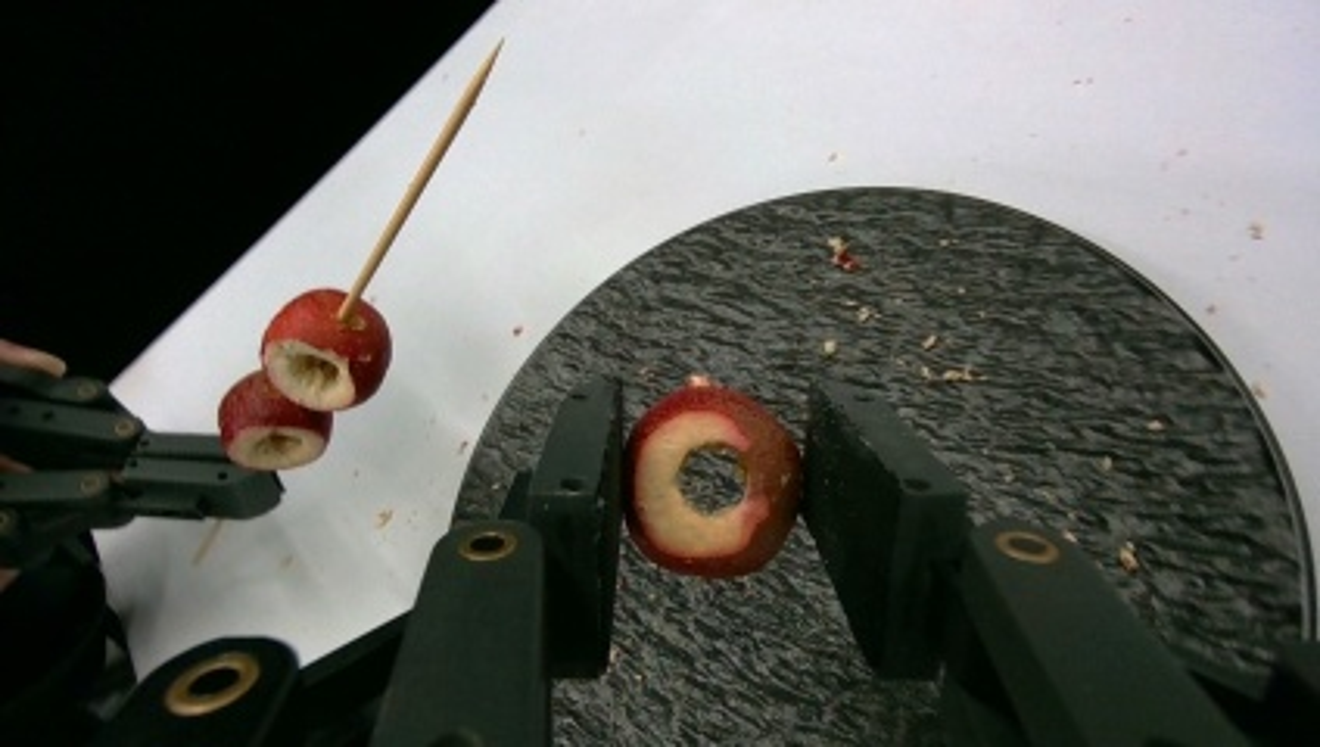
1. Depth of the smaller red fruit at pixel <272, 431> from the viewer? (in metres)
0.187
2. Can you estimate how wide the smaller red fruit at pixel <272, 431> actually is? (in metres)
0.030
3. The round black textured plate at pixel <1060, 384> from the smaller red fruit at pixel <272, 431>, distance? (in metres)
0.208
